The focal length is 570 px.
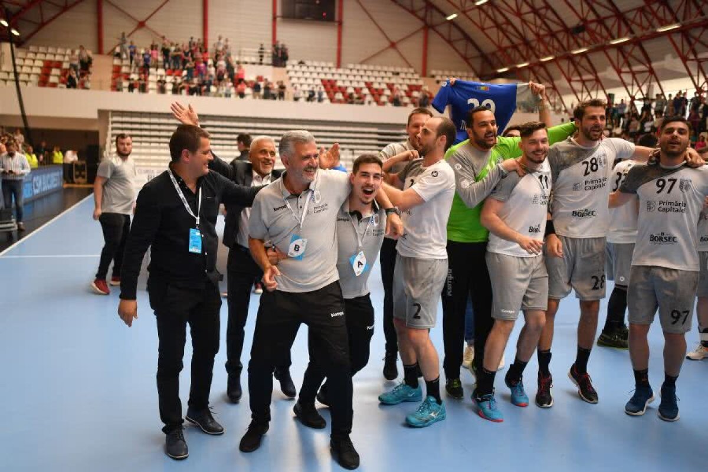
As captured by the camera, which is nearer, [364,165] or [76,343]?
[364,165]

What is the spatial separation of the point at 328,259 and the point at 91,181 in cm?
2584

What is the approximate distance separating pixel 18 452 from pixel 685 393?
4.41 meters

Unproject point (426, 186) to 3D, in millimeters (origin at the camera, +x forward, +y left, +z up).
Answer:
(3369, -428, 289)

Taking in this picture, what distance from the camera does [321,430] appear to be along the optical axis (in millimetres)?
3488

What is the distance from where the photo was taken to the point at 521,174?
11.7 ft

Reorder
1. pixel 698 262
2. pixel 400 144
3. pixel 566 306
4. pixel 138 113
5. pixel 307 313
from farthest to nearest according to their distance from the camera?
pixel 138 113, pixel 566 306, pixel 400 144, pixel 698 262, pixel 307 313

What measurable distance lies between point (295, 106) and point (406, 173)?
20267 millimetres

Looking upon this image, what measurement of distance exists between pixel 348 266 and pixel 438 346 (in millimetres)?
2125

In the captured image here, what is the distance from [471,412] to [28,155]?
17.9m

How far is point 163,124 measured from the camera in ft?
76.0

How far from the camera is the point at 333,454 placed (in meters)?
3.18

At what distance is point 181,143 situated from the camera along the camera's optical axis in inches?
121

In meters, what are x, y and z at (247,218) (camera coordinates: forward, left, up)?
(4.55, 0.84, 0.14)

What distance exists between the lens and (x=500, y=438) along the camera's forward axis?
346 centimetres

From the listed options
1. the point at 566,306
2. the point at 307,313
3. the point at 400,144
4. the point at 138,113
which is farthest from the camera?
the point at 138,113

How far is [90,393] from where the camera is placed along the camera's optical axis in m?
3.91

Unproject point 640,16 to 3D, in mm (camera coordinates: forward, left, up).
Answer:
(20594, -10284, 7869)

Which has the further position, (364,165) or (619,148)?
(619,148)

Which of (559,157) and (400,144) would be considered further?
(400,144)

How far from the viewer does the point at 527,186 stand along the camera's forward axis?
3658 mm

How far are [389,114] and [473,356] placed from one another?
68.6 feet

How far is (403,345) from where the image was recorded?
3.89m
